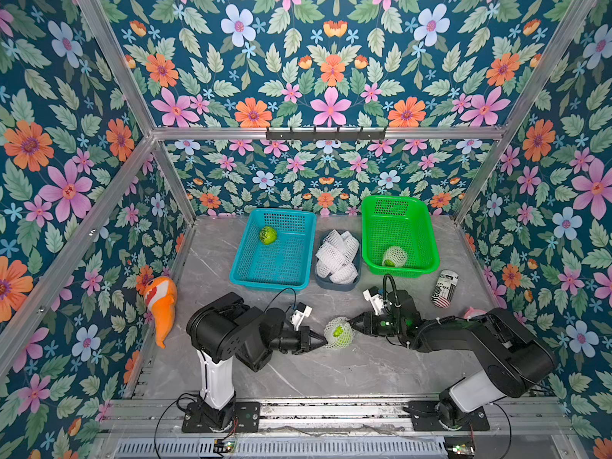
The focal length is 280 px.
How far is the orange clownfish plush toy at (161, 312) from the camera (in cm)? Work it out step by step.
Endpoints: (161, 277), (161, 348)
True size: about 22.3 cm
Size in pixels = 348 - 277 = 71 px
Distance = focal length * true size / size in pixels = 280 * 22.3 / 71 = 87.9 cm
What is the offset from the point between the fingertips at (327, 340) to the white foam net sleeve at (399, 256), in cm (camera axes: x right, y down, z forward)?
26.5, -25.0, 14.3
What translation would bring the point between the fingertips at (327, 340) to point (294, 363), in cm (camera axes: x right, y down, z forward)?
-10.1, 6.4, -1.1
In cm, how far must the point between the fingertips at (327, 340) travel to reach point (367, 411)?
21.1
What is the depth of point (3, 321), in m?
0.518
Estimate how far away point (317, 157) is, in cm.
104.2
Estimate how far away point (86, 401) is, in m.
0.701
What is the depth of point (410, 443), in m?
0.715
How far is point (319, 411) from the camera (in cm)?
76.5
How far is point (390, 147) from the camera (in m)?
1.013
